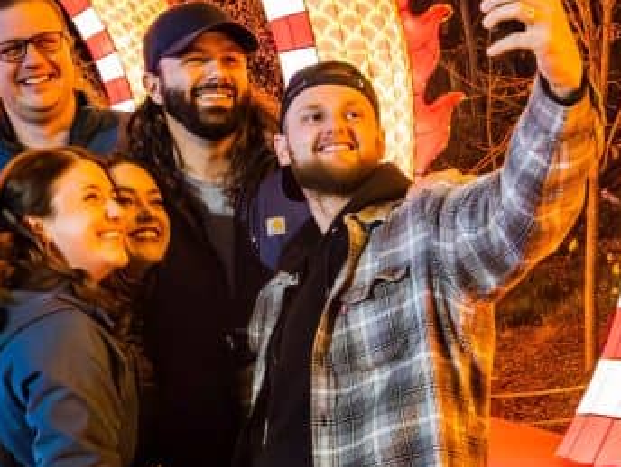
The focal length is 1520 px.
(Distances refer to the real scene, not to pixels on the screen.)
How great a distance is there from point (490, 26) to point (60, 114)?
1510 mm

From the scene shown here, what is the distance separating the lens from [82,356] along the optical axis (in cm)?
267

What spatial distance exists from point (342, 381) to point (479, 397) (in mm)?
256

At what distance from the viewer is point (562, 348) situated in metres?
15.9

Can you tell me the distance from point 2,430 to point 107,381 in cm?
20

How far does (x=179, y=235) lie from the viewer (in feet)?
11.0

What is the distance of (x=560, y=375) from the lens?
14999 millimetres

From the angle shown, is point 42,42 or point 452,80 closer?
point 42,42

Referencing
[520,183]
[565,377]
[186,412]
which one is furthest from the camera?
[565,377]

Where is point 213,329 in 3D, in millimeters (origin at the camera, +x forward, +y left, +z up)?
(3219, 204, -202)

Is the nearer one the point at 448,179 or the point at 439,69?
the point at 448,179

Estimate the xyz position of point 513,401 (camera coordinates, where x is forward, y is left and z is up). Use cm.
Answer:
(1424, -186, -154)

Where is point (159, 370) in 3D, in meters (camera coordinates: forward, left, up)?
(3.15, 0.31, -0.28)

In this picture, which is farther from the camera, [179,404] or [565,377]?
[565,377]

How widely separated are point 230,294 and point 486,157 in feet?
37.0

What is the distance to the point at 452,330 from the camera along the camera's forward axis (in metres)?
2.75

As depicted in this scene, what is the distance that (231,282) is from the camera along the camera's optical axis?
3391 millimetres

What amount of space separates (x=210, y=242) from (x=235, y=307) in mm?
185

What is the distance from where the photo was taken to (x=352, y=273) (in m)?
2.79

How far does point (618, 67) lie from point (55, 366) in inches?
572

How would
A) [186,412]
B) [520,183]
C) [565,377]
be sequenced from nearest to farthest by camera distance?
[520,183] < [186,412] < [565,377]

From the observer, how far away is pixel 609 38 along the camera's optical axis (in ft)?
39.5

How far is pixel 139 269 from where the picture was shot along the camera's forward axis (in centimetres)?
317
